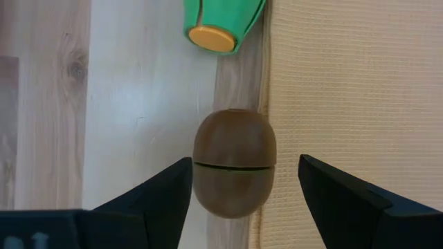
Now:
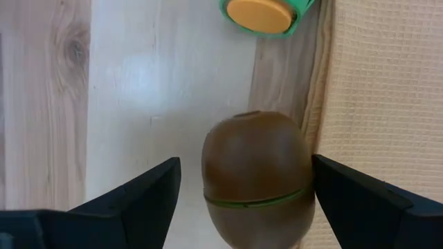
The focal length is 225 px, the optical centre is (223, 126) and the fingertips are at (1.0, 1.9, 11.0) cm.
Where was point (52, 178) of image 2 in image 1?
[55, 173]
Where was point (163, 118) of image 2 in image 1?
[146, 120]
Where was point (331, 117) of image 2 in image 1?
[276, 113]
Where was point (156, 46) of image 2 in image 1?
[140, 66]
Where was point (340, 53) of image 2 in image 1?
[278, 64]
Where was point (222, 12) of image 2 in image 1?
[186, 38]
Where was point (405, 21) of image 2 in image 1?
[326, 40]
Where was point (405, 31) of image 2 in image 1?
[326, 47]
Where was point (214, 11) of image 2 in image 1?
[183, 38]
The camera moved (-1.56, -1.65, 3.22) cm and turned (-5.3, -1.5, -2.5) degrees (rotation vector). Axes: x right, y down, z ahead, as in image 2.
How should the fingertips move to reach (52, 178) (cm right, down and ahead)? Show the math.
In image 1: (55, 173)
Lens distortion: small
With the camera's turn undone = (55, 173) rotated by (5.3, 1.5, 2.5) degrees = (65, 144)
Disparity in y = 144 - 178 = -34 px
Pixels from centre = 144 - 126 = 18 px
Depth = (focal length × move down - pixels from centre × move ahead) / disparity = (225 × (-1.65) - 18 × 3.22) / (-34) = (-371.25 - 57.96) / (-34) = -429.21 / (-34) = 12.6 cm
Right of the camera = (x - centre x) × depth / focal length = (52 - 223) × 12.6 / 225 = -9.6 cm
Down from the camera = (y - centre y) × depth / focal length = (178 - 126) × 12.6 / 225 = 2.9 cm
Offset = (right, down, depth) - fingertips = (-9.6, 2.9, 12.6) - (1.0, 1.9, 11.0) = (-10.6, 1.0, 1.6) cm
Between the fingers? no
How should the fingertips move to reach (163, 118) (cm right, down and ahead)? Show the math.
In image 1: (146, 120)
Lens distortion: small
With the camera's turn undone = (146, 120) rotated by (5.3, 1.5, 2.5) degrees = (153, 96)
Disparity in y = 96 - 118 = -22 px
Pixels from centre = 96 - 126 = -30 px
Depth = (focal length × move down - pixels from centre × move ahead) / disparity = (225 × (-1.65) - (-30) × 3.22) / (-22) = (-371.25 - (-96.6)) / (-22) = -274.65 / (-22) = 12.5 cm
Right of the camera = (x - centre x) × depth / focal length = (163 - 223) × 12.5 / 225 = -3.3 cm
Down from the camera = (y - centre y) × depth / focal length = (118 - 126) × 12.5 / 225 = -0.4 cm
Offset = (right, down, depth) - fingertips = (-3.3, -0.4, 12.5) - (1.0, 1.9, 11.0) = (-4.3, -2.3, 1.5) cm
Between the fingers? no
